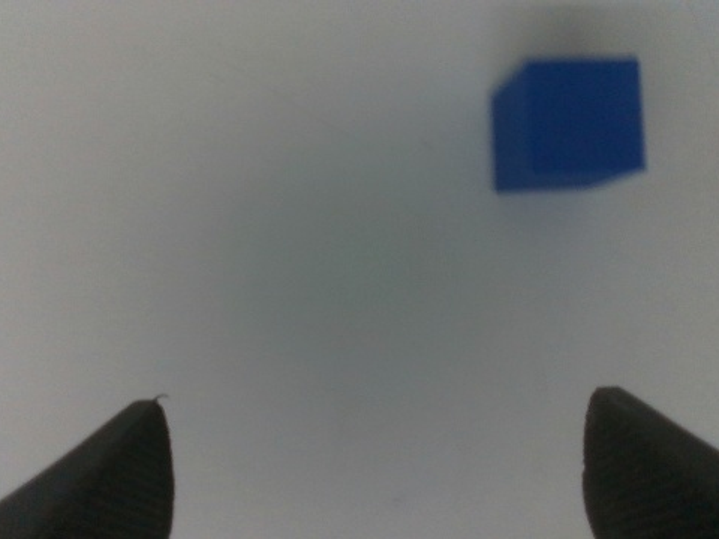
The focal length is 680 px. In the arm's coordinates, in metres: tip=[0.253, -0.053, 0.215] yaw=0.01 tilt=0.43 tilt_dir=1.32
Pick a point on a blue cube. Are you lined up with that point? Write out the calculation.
Blue cube: at (568, 123)
Going straight down, the gripper lands at: (320, 349)
Offset right in the picture ≈ 0.099 m
Offset up in the picture ≈ 0.089 m
Picture right, in the arm's axes = (cos(yaw), sin(yaw)) = (cos(0.01), sin(0.01)) = (1.000, 0.010)
Picture up, in the arm's axes = (-sin(yaw), cos(yaw)) = (-0.010, 1.000)
Move = offset right · picture right + offset up · picture up = 0.099 · (1.000, 0.010) + 0.089 · (-0.010, 1.000) = (0.098, 0.090) m
Target = tip + move = (0.253, -0.053) + (0.098, 0.090) = (0.351, 0.037) m
Distance to move = √(0.098² + 0.090²) = 0.133 m
Lined up (within 0.02 m)? 0.133 ≥ 0.02, so no
